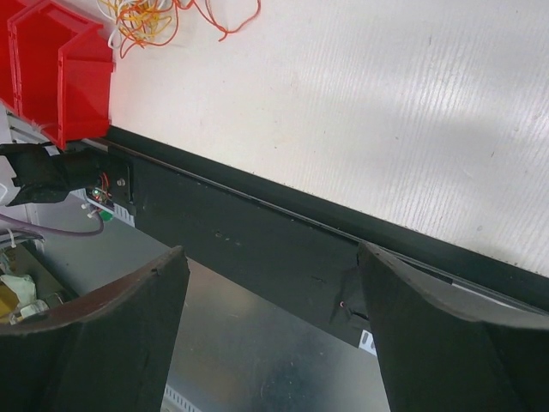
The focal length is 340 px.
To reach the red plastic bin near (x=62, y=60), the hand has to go left.
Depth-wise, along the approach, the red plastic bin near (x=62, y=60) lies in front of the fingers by 13.3 inches.
